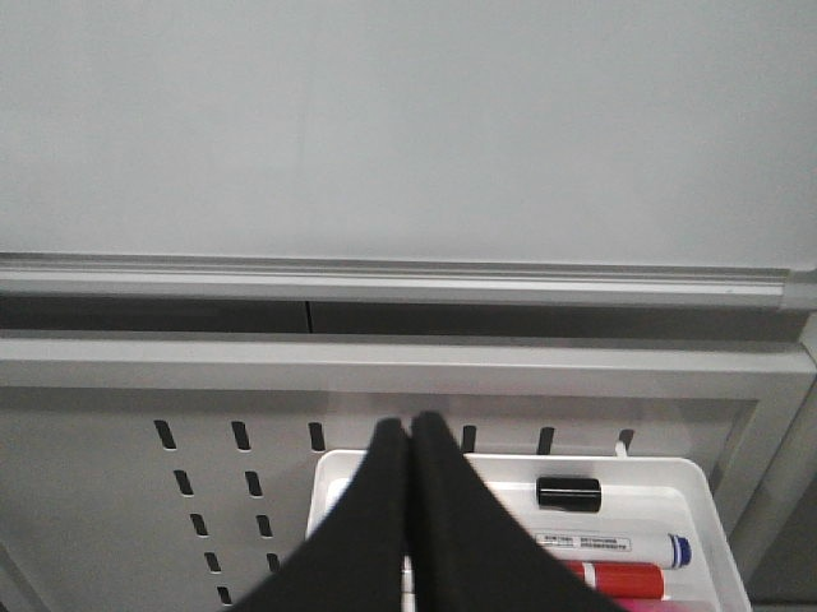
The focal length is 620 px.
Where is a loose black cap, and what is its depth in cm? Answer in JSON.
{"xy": [571, 492], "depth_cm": 32.3}
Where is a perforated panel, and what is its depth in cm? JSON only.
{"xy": [129, 460], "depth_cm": 34.8}
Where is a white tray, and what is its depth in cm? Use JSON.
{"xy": [709, 511], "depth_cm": 31.2}
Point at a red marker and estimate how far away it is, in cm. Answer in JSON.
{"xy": [626, 580], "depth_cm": 29.0}
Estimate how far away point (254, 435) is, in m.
0.332
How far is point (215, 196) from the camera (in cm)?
23.6
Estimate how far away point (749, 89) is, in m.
0.208
